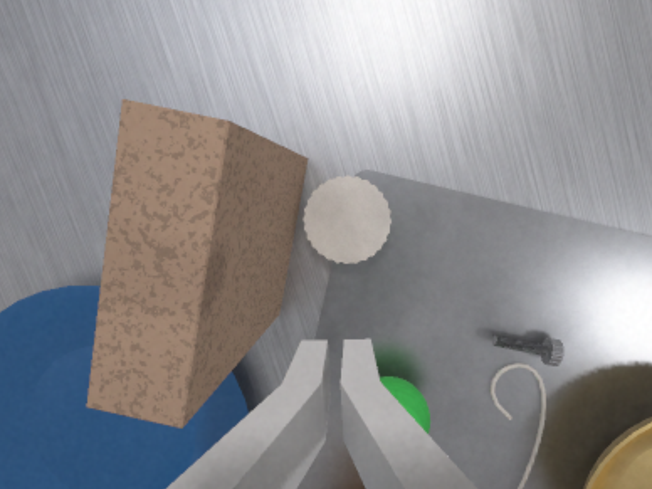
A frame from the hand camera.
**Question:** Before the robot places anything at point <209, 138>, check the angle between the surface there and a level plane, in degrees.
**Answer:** 0 deg

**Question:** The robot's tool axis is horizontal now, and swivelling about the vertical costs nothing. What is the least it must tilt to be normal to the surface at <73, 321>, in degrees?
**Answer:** 73 deg

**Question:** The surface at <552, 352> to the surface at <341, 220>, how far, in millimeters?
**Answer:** 171 mm

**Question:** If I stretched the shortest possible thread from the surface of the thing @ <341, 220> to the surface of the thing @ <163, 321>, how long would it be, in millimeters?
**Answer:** 8 mm

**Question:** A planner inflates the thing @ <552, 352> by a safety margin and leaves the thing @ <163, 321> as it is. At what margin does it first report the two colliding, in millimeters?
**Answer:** 157 mm

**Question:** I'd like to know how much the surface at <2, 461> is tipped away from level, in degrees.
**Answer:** 17 deg

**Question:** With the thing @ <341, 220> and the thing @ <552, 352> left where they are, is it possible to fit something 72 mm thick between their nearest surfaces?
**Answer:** Yes

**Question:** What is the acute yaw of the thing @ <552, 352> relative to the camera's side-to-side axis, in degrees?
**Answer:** 10 deg

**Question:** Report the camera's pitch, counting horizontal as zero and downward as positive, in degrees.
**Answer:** 80 deg

